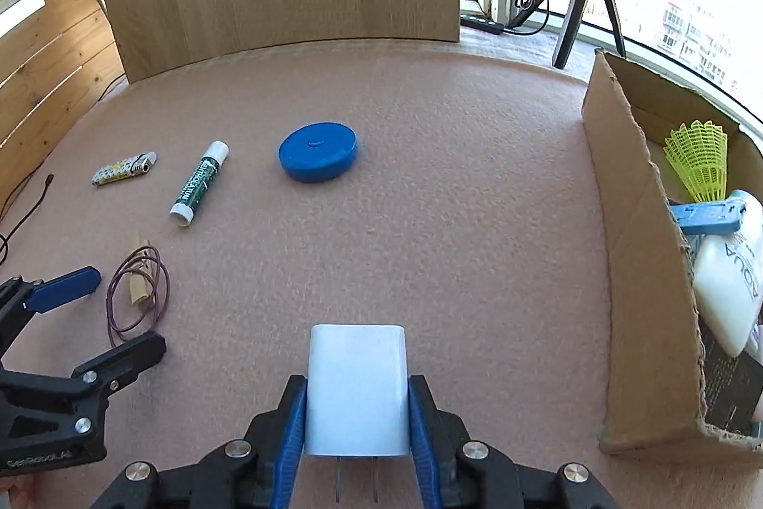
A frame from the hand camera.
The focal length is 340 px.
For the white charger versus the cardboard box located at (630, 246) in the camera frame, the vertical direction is down.
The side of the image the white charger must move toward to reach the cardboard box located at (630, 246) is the right.
